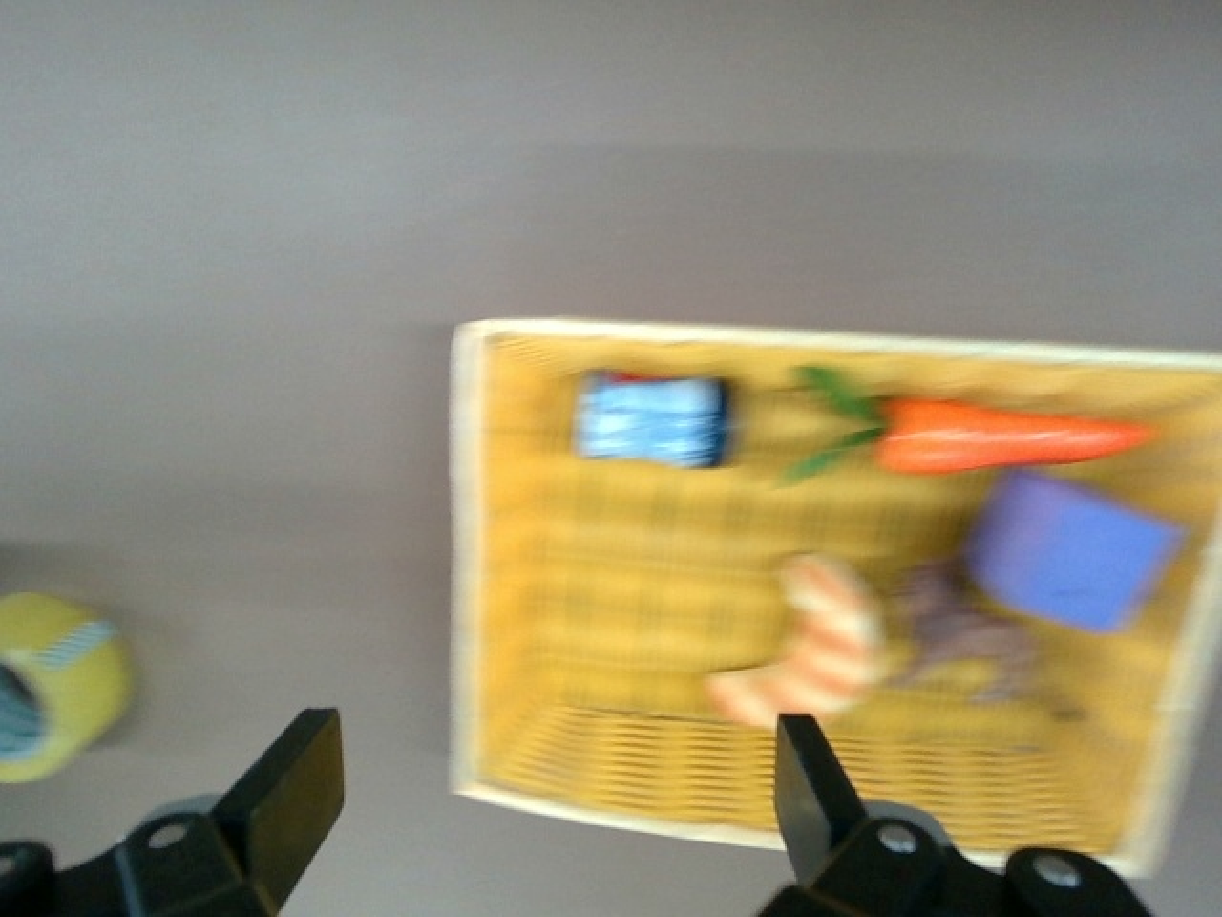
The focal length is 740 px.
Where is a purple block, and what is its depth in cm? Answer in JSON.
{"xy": [1068, 551], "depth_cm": 36.8}
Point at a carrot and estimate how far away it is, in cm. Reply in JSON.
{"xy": [993, 436], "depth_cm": 38.2}
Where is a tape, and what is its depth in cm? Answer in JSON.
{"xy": [67, 660], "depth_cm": 47.1}
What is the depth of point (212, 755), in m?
0.513
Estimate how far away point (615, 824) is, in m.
0.416
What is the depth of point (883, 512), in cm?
42.9
